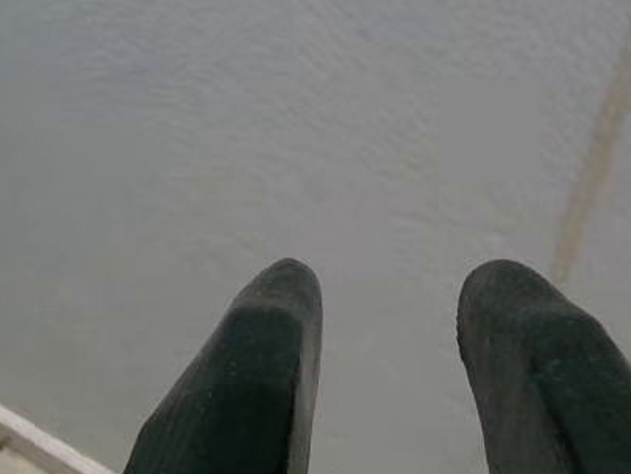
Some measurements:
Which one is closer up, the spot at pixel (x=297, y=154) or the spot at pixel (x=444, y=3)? The spot at pixel (x=444, y=3)
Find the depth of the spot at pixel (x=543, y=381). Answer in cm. 6.6 cm
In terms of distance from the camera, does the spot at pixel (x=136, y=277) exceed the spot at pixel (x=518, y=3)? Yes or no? Yes
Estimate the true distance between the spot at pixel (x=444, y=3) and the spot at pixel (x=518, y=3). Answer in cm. 2.5 cm
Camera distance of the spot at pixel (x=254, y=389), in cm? 6.4 cm
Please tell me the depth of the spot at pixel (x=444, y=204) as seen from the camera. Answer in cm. 25.9 cm
